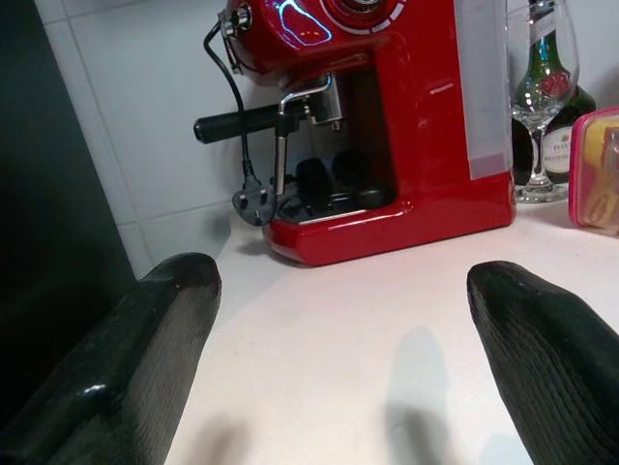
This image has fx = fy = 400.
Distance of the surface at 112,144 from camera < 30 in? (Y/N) Y
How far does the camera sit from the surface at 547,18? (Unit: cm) 44.9
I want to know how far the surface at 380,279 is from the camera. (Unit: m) 0.322
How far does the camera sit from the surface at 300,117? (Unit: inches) 16.7
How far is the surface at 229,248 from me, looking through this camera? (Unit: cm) 50.0
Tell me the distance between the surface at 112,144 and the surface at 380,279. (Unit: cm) 45.6
